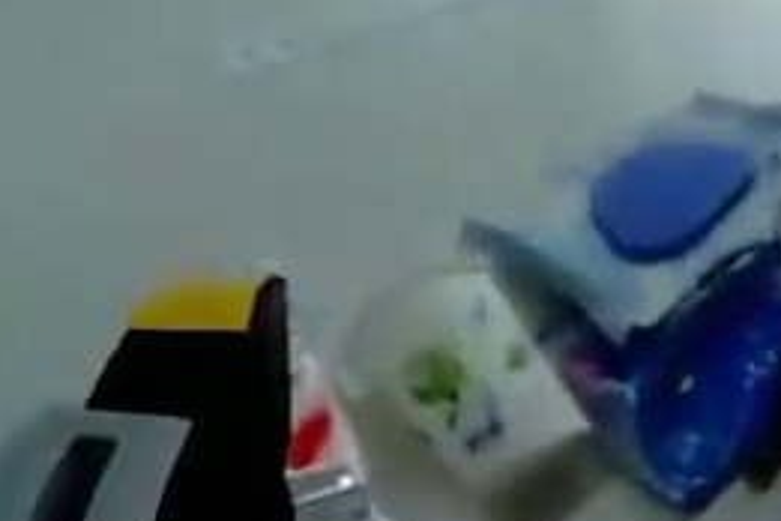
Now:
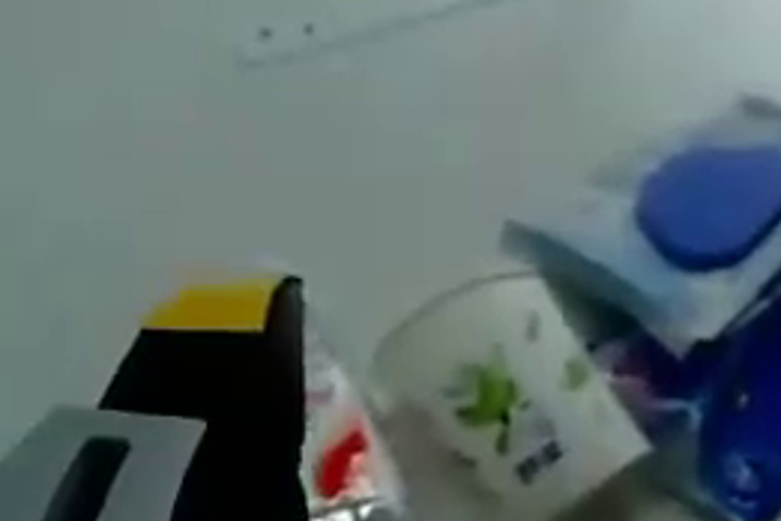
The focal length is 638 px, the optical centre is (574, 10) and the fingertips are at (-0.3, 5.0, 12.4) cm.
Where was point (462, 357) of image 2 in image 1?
[415, 343]
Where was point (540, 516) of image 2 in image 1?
[486, 488]
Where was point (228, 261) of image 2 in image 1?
[216, 262]
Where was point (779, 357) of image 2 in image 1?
[723, 343]
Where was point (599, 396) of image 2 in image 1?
[541, 378]
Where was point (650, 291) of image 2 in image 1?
[596, 282]
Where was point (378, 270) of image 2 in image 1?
[349, 265]
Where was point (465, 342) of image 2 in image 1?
[417, 329]
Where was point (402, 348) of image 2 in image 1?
[364, 335]
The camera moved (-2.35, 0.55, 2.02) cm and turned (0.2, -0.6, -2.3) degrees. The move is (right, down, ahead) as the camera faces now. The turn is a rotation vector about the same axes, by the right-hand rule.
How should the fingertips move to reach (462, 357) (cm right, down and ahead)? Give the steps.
Match in image 1: (415, 343)
Lens distortion: too large to triangulate
Depth by eye ≈ 17.9 cm
Right of the camera ≈ -3.6 cm
Down from the camera ≈ 11.0 cm
Offset = (right, down, depth) − fingertips = (-3.6, 11.0, 17.9) − (-0.3, 5.0, 12.4) = (-3.3, 6.0, 5.5) cm
Is that point where the fingertips would close? no
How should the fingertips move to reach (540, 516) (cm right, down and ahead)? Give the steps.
Match in image 1: (486, 488)
Lens distortion: too large to triangulate
Depth by eye ≈ 14.7 cm
Right of the camera ≈ -1.0 cm
Down from the camera ≈ 15.2 cm
Offset = (right, down, depth) − fingertips = (-1.0, 15.2, 14.7) − (-0.3, 5.0, 12.4) = (-0.7, 10.2, 2.3) cm
Is that point where the fingertips would close? no
